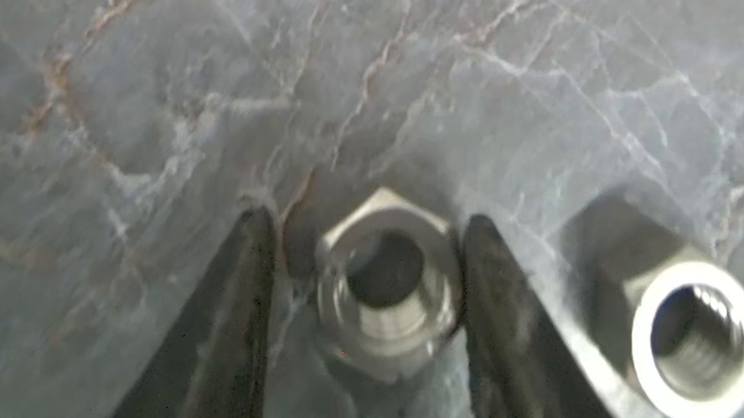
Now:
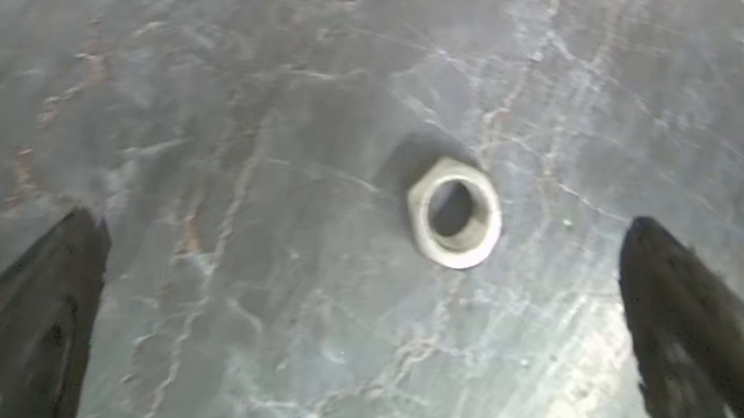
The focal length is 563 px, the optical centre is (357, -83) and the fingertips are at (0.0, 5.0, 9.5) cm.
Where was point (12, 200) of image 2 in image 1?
[33, 122]
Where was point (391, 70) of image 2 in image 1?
[607, 85]
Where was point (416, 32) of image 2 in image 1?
[652, 39]
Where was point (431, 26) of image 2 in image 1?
[675, 37]
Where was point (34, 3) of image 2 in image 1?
out of view
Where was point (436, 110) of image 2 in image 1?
[661, 162]
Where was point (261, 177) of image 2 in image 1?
[393, 188]
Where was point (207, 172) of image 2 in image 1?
[316, 159]
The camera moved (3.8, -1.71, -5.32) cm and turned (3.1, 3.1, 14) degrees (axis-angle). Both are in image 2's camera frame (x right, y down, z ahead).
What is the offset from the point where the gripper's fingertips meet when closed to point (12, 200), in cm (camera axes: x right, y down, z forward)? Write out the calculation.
Match in image 1: (33, 122)
Lens distortion: small, but non-square pixels can throw off triangulation
Depth: about 14.4 cm
Right of the camera: about -8.9 cm
Down from the camera: about 6.8 cm
Offset = (right, down, depth) - fingertips = (-8.9, 6.8, 14.4) - (0.0, 5.0, 9.5) = (-8.9, 1.8, 4.9) cm
Between the fingers? no
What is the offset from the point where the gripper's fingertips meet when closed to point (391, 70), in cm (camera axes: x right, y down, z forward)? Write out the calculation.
Match in image 1: (607, 85)
Lens distortion: small
Corrected for the turn = (607, 85) rotated by (-3.1, -3.1, -14) degrees = (611, 52)
Shift in x = 611 - 391 = 220 px
Pixels from centre = 611 - 357 = 254 px
Depth = (focal length * move right - pixels from centre * move ahead) / shift = (563 * 3.8 - 254 * (-5.32)) / 220 = (2139.4 - (-1351.28)) / 220 = 3490.68 / 220 = 15.9 cm
Right of the camera: about 1.0 cm
Down from the camera: about 4.0 cm
Offset = (right, down, depth) - fingertips = (1.0, 4.0, 15.9) - (0.0, 5.0, 9.5) = (1.0, -1.0, 6.4) cm
Between the fingers? no
